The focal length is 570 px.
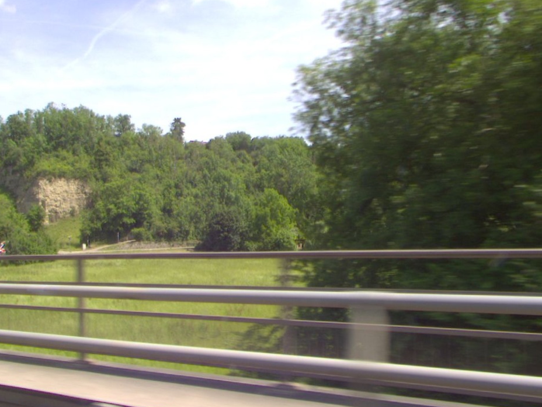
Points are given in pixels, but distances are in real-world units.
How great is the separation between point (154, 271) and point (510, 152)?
62.0m

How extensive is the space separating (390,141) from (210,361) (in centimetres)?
1475

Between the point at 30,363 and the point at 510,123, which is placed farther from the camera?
the point at 30,363

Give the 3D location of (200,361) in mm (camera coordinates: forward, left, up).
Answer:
(24562, 3141, -6673)

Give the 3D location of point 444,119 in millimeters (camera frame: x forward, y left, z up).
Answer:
(12760, -3489, 1629)

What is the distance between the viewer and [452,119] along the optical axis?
43.9 ft

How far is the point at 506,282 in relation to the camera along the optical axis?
31.3ft

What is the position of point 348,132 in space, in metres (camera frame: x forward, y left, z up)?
(19.48, -2.39, 2.16)

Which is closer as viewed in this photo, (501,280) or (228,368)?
(501,280)

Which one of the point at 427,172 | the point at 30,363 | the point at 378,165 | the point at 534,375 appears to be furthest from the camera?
the point at 30,363

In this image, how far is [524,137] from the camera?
1081cm

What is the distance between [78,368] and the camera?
2304 cm

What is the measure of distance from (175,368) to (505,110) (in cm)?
1792

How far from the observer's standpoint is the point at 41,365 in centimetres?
2322

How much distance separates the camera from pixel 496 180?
12252 millimetres

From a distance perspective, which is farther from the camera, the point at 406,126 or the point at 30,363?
the point at 30,363

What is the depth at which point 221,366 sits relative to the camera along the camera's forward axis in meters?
24.8

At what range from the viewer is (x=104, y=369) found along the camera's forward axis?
2296 cm

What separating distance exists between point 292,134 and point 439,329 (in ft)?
21.9

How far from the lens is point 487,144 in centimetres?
1103

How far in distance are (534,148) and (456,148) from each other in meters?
1.20

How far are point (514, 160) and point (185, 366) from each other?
17322 millimetres

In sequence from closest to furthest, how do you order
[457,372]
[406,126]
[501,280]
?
[501,280] < [457,372] < [406,126]
